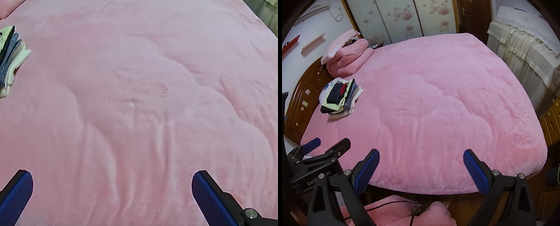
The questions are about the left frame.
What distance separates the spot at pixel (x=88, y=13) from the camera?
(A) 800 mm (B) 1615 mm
(A) 800 mm

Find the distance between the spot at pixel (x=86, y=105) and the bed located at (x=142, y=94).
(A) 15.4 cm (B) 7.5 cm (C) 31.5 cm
(A) 15.4 cm

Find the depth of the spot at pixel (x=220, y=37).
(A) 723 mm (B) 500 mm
(A) 723 mm

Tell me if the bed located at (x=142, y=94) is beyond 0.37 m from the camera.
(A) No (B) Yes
(B) Yes

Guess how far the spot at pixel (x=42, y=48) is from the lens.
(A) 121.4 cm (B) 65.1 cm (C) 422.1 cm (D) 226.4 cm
(B) 65.1 cm

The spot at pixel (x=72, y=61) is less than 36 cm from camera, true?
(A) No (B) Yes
(A) No

